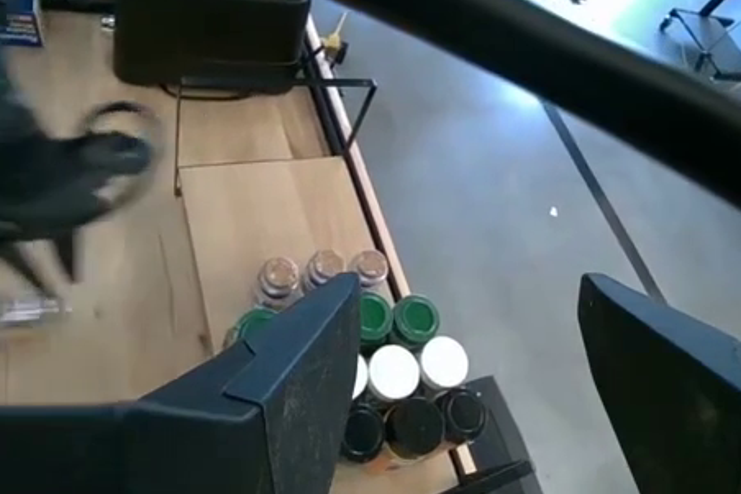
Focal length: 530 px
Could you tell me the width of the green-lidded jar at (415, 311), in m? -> around 0.042 m
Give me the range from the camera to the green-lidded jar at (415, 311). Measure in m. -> around 0.484 m
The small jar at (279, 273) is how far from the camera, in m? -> around 0.503 m
